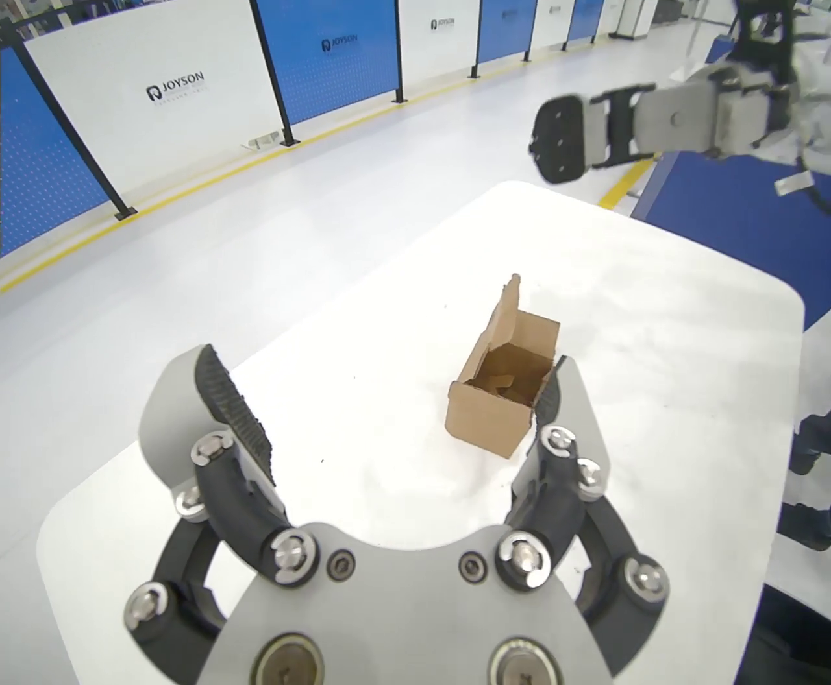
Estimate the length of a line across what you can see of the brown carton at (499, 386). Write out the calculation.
Real size ≈ 15.4 cm
Edge pixels: (470, 442), (538, 316)
Apparent size = √((538 − 470)² + (442 − 316)²) = 143 px
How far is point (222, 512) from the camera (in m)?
0.063
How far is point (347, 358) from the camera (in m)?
0.423
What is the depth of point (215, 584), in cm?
27.3
